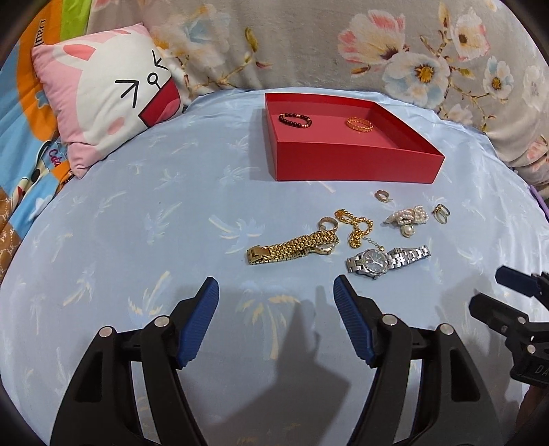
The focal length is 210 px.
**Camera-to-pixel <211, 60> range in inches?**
16.4

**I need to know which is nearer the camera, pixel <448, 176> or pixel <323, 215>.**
pixel <323, 215>

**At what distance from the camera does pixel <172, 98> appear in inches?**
16.6

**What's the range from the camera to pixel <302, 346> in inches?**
4.6

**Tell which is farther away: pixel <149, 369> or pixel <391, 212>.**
pixel <391, 212>

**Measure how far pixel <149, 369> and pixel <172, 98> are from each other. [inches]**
22.3

